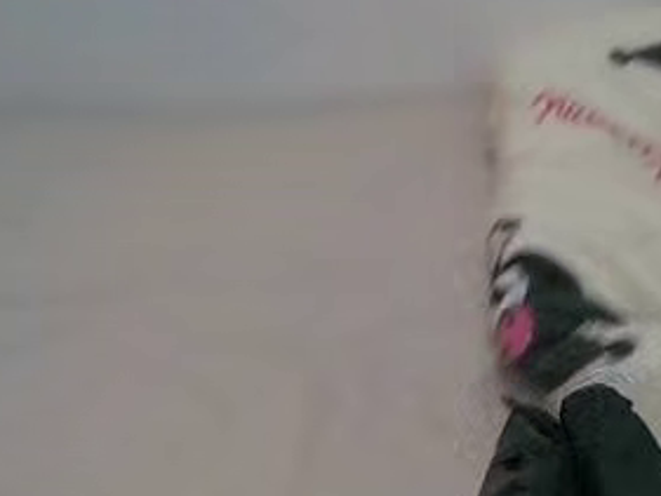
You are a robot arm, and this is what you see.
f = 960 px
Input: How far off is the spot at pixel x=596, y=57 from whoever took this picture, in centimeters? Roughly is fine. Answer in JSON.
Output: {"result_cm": 86}
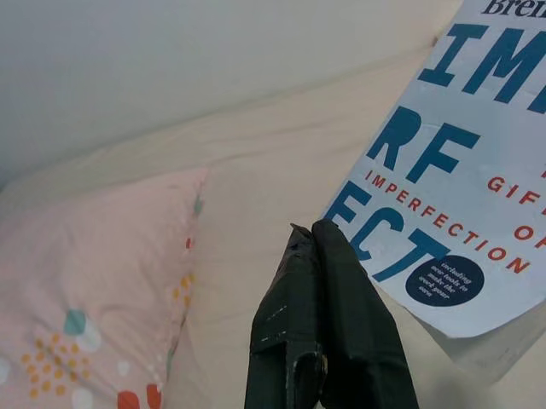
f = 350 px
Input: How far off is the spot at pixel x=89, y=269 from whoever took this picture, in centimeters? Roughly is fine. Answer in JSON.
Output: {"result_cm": 38}
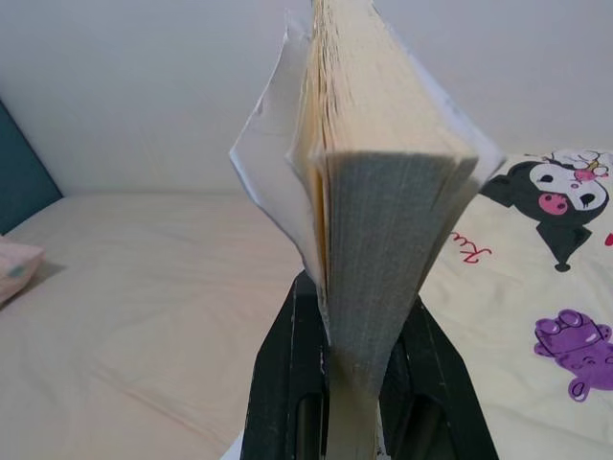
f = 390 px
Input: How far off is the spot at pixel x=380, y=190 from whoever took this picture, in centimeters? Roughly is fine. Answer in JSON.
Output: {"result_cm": 6}
